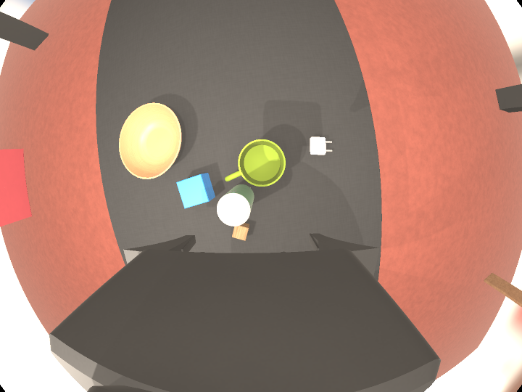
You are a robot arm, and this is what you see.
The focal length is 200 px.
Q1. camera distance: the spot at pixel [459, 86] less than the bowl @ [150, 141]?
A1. No

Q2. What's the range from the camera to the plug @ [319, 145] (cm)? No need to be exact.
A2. 39

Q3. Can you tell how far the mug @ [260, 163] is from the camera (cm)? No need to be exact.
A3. 42

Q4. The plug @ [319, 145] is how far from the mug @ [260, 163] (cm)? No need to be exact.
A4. 13

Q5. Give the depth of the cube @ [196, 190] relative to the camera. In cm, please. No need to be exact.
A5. 38

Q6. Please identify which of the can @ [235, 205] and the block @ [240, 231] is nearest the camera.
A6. can

